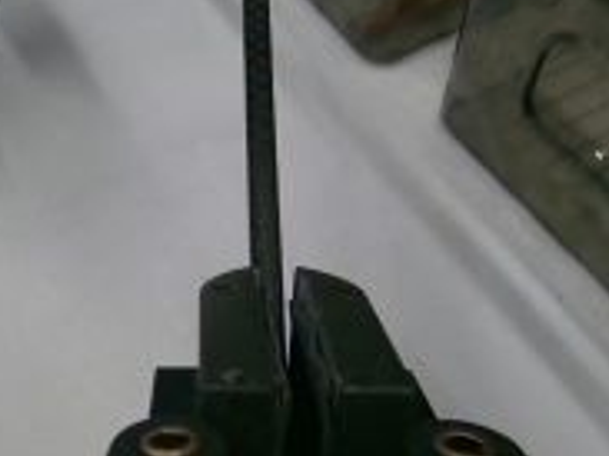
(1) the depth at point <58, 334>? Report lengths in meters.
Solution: 0.209 meters
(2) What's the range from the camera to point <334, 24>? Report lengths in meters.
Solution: 0.281 meters
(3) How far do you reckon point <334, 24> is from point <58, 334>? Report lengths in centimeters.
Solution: 15.5 centimeters
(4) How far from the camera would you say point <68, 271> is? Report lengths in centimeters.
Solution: 22.2 centimeters
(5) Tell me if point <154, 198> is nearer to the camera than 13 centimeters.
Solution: no
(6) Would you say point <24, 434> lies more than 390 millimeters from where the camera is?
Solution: no
